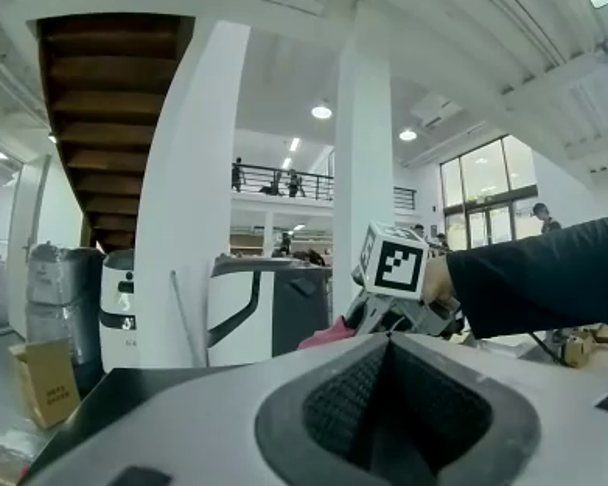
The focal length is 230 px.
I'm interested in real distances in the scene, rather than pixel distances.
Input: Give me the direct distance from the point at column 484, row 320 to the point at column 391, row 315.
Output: 12.2 cm
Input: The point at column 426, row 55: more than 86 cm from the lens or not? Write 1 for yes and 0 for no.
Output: 1
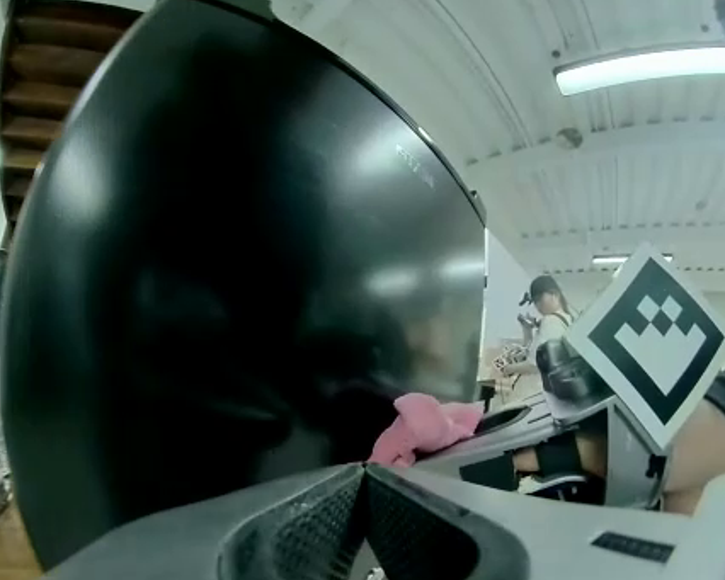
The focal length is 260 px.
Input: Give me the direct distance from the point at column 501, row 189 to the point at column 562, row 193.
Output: 69.9 cm
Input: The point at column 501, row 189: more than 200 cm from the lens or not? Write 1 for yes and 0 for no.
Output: 1
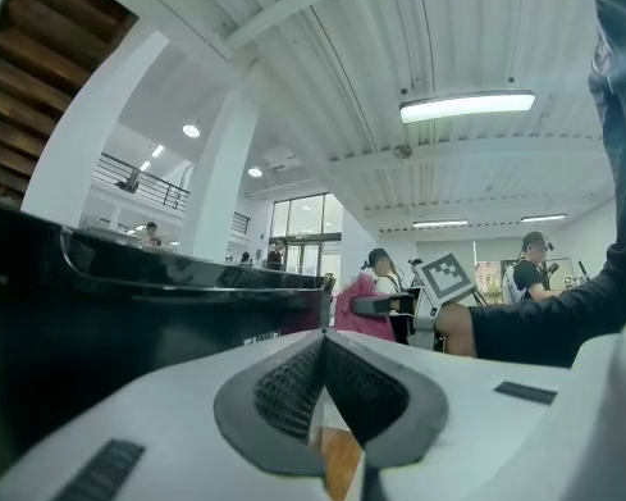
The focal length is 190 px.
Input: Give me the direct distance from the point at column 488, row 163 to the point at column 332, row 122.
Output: 224.4 cm
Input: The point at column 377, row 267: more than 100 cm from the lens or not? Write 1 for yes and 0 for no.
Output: 1
